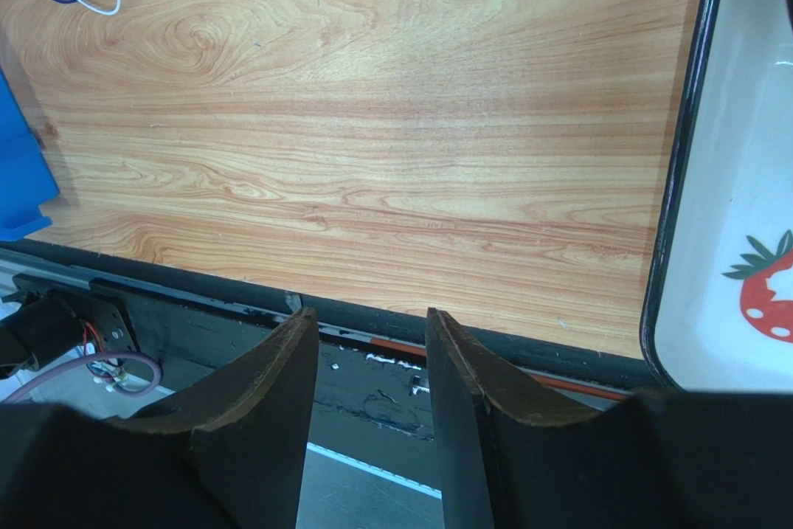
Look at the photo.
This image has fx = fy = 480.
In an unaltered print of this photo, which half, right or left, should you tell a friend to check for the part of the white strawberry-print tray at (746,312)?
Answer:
right
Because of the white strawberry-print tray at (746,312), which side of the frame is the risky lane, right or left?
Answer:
right
